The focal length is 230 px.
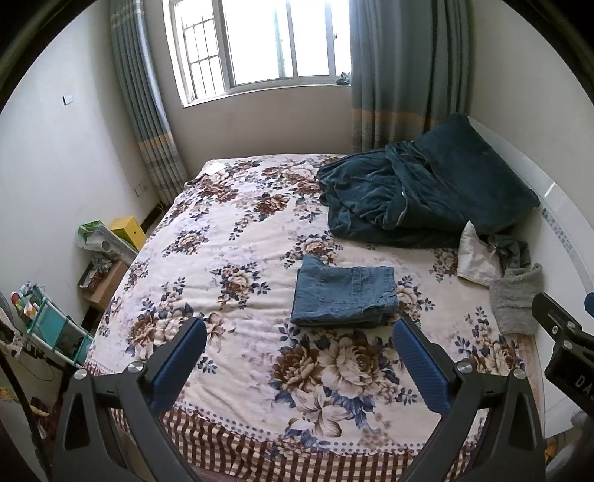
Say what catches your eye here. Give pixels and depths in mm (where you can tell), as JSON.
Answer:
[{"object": "bed", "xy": [238, 256], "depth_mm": 924}, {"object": "dark teal blanket", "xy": [420, 193], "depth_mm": 852}, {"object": "grey fuzzy cloth", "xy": [516, 300]}]

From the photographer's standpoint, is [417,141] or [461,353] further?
[417,141]

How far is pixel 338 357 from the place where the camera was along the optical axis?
0.615 metres

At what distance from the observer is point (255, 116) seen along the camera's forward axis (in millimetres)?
1590

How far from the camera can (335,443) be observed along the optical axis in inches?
17.06

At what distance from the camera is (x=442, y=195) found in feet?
2.823

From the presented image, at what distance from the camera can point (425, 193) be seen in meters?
0.861

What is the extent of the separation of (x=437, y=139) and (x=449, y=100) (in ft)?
2.048

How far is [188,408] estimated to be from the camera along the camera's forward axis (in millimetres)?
492

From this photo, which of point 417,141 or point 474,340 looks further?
point 417,141

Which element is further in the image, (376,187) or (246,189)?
(246,189)

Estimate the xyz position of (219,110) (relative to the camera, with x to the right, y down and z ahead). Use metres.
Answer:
(-0.678, -1.195, 1.558)

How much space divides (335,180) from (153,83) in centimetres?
178.5

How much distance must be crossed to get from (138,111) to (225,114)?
0.864 meters

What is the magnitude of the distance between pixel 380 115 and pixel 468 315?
139.7 cm

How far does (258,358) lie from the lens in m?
0.622

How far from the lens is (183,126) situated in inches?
66.10

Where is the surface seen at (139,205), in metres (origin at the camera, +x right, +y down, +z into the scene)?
(-1.652, -0.476, 1.872)
